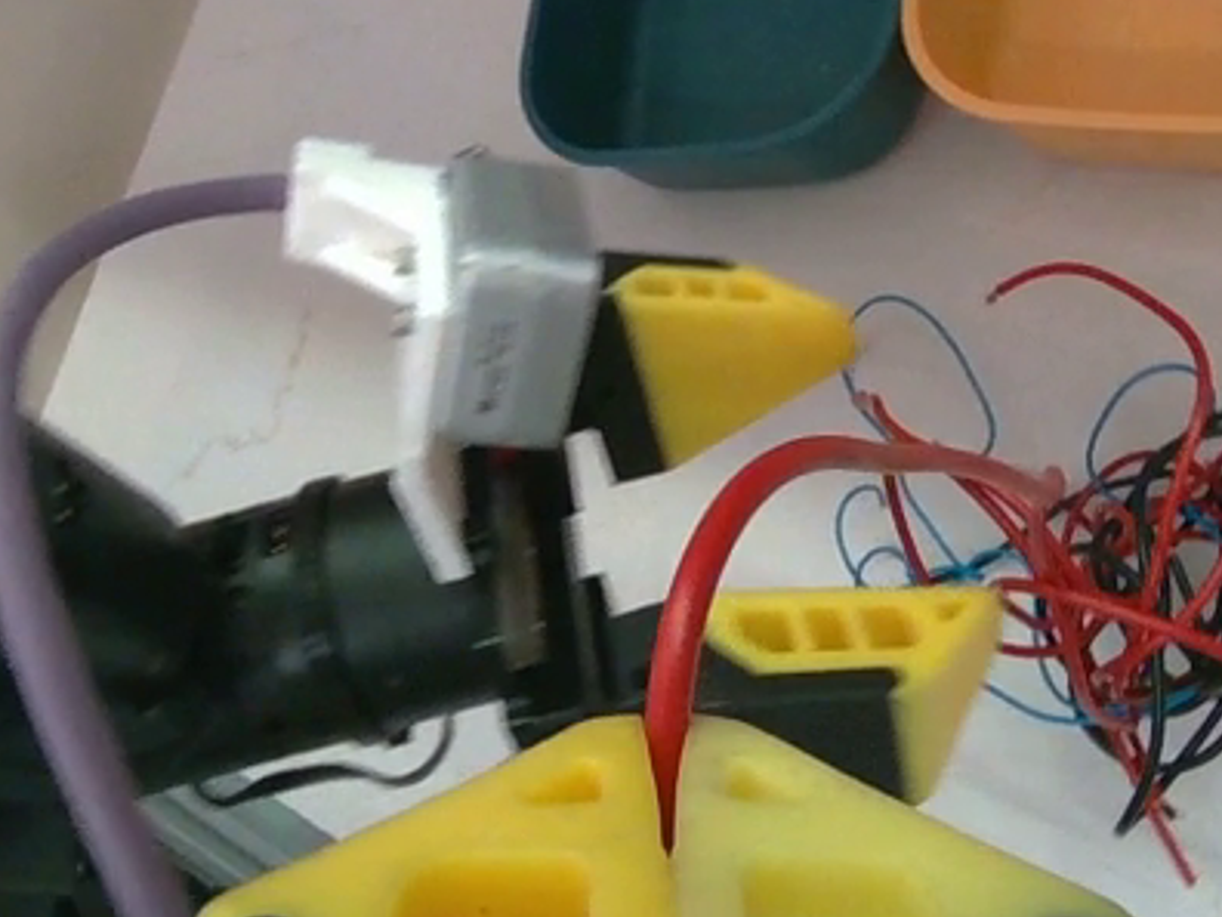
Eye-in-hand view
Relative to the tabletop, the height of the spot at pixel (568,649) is 21.7 cm.
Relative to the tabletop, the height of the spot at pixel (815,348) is 14.1 cm.
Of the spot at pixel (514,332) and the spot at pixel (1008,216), the spot at pixel (514,332) is higher.
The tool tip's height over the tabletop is 33.6 cm.
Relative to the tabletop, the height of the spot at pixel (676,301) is 17.6 cm.
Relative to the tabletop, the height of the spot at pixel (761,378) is 14.5 cm.
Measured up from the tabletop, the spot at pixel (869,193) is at 0.0 cm.
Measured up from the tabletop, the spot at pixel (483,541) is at 23.2 cm.
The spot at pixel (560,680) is 22.0 cm above the tabletop.
